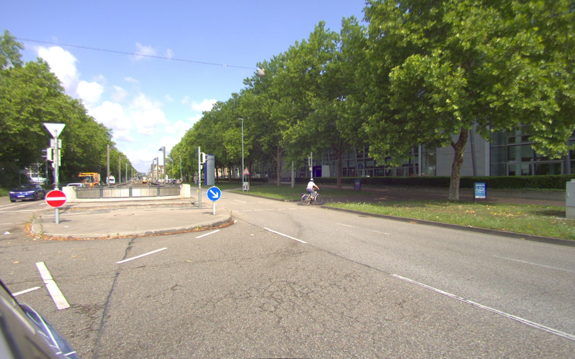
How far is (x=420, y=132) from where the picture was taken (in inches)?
610

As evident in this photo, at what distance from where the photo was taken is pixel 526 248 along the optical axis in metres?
8.75

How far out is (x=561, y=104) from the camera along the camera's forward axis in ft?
36.8

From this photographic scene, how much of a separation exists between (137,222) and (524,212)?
824 inches

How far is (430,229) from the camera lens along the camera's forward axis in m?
12.0

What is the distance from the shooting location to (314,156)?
89.1ft

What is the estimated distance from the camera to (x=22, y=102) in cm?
2733

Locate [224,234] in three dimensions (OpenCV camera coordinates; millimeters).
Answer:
(-1835, 1712, 9341)

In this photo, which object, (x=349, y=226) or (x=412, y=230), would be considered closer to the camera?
(x=412, y=230)

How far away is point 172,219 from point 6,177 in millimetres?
36456

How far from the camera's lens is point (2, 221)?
42.1ft

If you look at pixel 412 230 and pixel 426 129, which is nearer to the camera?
pixel 412 230

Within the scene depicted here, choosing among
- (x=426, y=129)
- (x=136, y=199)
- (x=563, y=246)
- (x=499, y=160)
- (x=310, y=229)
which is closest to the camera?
(x=563, y=246)

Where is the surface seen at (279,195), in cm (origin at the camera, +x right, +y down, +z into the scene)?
(-39, 171, 3147)

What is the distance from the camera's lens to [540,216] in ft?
48.5

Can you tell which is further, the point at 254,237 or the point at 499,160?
the point at 499,160

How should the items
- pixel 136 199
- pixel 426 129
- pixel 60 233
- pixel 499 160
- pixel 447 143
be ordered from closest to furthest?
pixel 60 233 < pixel 426 129 < pixel 447 143 < pixel 136 199 < pixel 499 160

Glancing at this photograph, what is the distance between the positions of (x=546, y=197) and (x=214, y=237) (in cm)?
2351

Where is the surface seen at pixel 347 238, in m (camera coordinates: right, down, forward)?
(2.16, 1.96, 10.01)

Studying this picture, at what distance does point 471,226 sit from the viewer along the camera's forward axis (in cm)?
1115

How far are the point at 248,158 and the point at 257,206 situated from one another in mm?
19454

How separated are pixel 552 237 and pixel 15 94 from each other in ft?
134

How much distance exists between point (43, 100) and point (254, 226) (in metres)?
29.8
